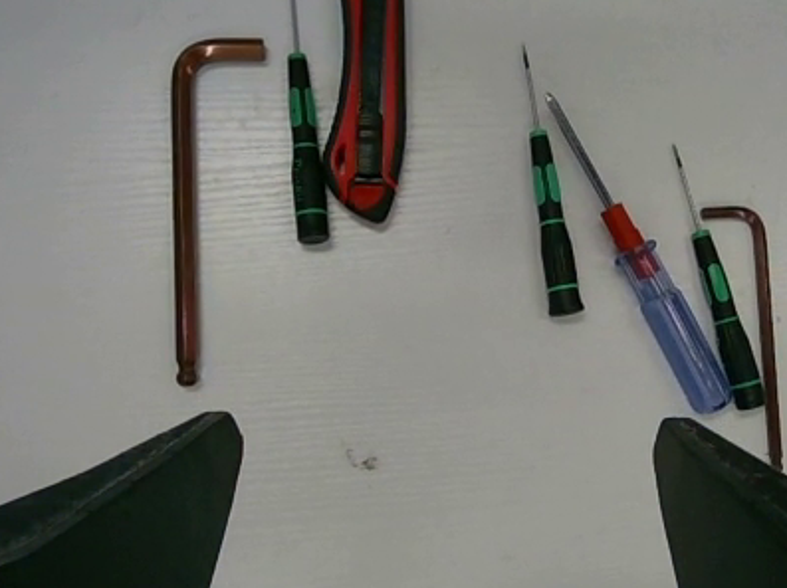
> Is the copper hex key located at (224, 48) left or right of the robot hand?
Left
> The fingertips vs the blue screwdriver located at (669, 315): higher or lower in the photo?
Lower
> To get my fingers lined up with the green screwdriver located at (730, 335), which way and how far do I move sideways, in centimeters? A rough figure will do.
14cm to the right
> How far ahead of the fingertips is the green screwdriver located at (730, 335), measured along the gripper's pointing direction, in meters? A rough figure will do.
About 0.18m
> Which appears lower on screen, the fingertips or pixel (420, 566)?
Pixel (420, 566)
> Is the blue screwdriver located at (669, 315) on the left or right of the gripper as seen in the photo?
Right
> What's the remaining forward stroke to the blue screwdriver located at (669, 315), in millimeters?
About 184mm
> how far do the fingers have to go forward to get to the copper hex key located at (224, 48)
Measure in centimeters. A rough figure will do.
About 28cm
